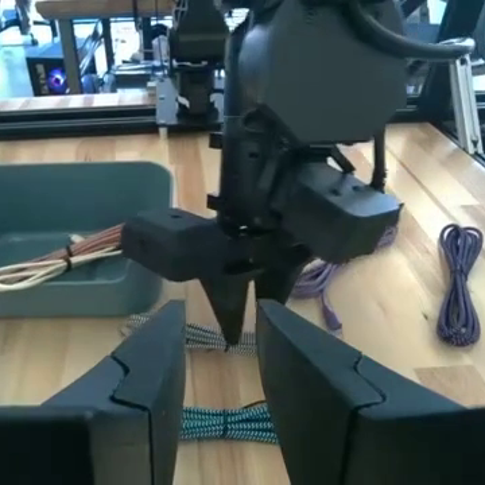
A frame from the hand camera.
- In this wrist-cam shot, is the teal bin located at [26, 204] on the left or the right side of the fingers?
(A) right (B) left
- B
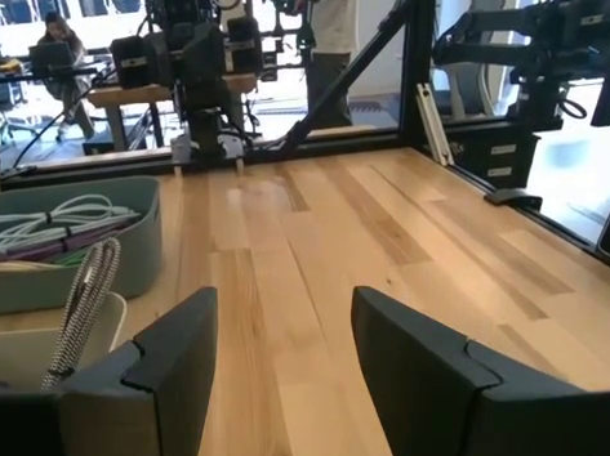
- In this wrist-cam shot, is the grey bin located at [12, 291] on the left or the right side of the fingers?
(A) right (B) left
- B
